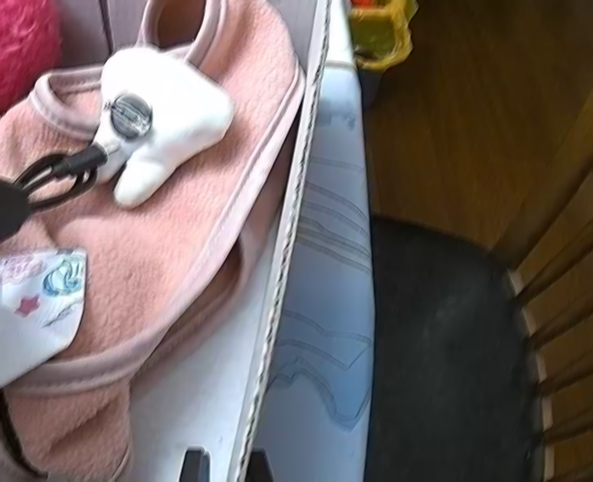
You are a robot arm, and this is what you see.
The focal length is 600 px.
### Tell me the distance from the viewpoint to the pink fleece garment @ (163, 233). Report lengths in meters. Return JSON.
{"answer_m": 0.212}

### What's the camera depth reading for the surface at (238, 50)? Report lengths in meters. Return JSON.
{"answer_m": 0.236}

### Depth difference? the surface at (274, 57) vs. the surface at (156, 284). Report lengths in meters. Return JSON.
{"answer_m": 0.044}

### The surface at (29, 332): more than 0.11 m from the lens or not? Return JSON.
{"answer": true}

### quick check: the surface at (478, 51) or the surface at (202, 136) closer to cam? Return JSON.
{"answer": "surface at (202, 136)"}

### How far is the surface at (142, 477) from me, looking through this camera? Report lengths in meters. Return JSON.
{"answer_m": 0.195}

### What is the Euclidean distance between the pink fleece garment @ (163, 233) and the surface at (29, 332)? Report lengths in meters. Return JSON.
{"answer_m": 0.067}

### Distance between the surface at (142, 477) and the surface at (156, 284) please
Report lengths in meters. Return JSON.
{"answer_m": 0.069}

